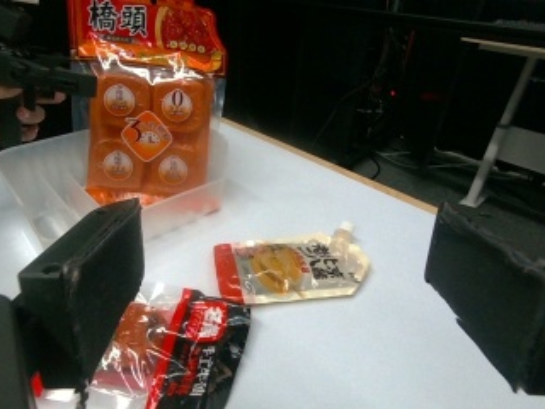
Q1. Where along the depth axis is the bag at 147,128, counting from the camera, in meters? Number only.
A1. 0.441

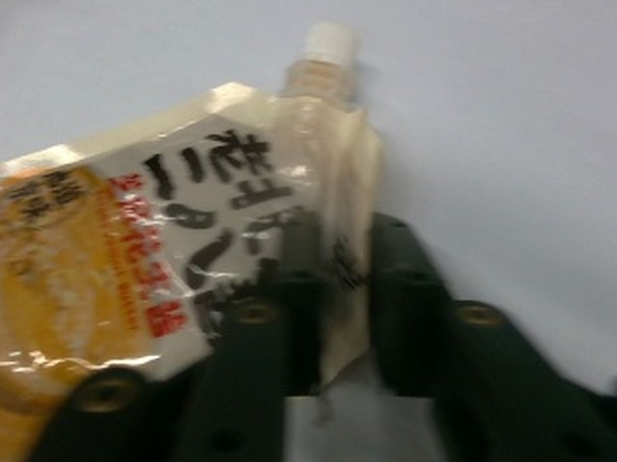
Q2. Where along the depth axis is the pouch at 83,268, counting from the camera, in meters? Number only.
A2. 0.096

